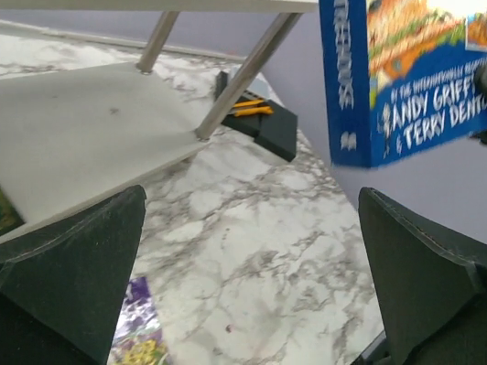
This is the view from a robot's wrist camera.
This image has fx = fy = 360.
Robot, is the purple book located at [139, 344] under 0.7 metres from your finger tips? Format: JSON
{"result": true}
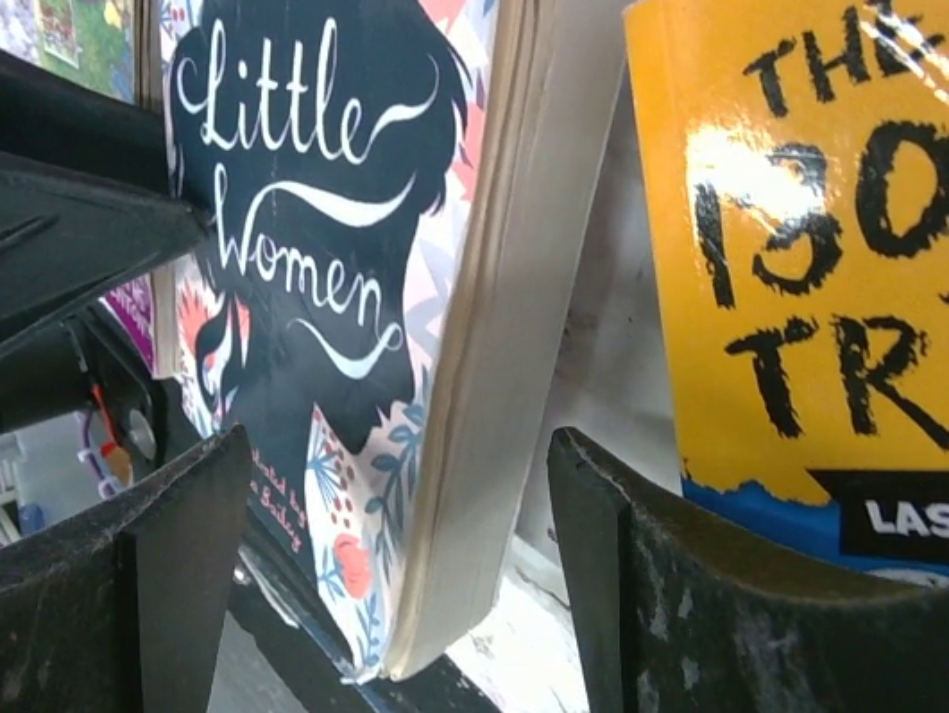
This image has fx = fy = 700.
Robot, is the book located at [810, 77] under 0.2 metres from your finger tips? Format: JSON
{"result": true}
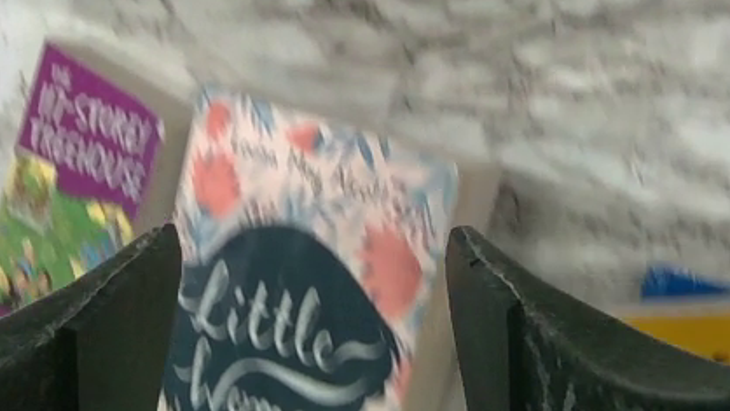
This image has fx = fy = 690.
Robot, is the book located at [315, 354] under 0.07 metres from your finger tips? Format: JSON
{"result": false}
